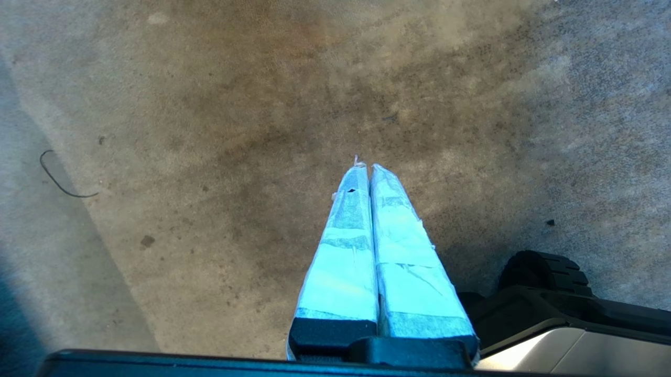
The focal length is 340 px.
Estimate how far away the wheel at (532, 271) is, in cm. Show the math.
Actual span ≈ 11.7 cm
Edge pixels: (503, 269), (584, 275)
Apparent span = √((584 − 503)² + (275 − 269)²) = 81 px
Distance = focal length × actual span ÷ apparent span = 340 × 11.7 ÷ 81 = 49.1 cm
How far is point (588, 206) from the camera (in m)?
0.547
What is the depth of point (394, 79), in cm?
50.2
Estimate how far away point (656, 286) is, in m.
0.579
